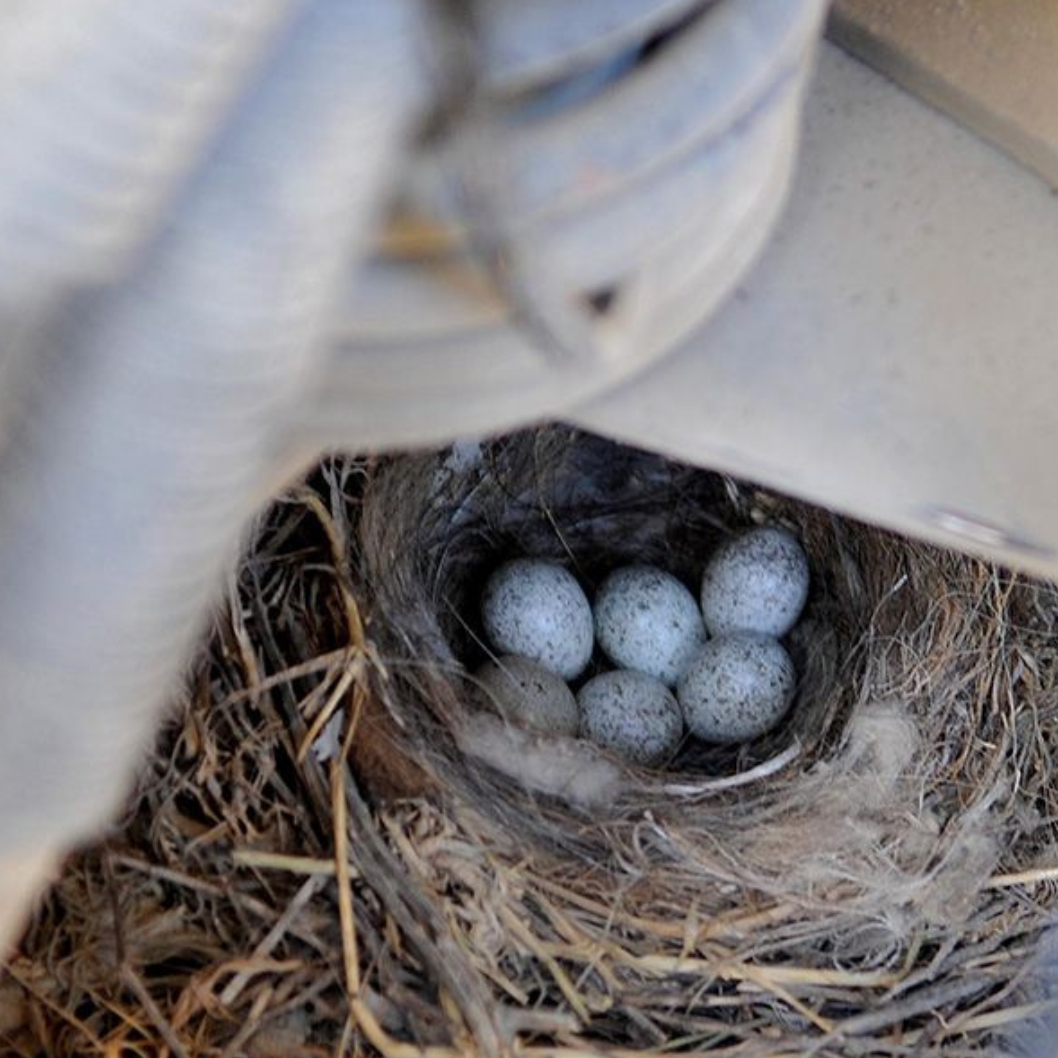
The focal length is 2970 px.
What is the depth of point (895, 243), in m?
0.308
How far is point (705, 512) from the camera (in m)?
0.495
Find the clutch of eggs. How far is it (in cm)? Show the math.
Position in the image: (647, 649)
Edges: (478, 672), (794, 624)
Span in the image = √((794 - 478)² + (672 - 624)²) = 320 px
Actual span ≈ 5.0 cm
Distance from the camera = focal length · actual span / span in the image = 2970 · 5.0 / 320 = 46.4 cm
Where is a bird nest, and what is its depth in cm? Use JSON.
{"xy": [564, 938], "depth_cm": 38.8}
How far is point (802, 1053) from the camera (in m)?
0.389
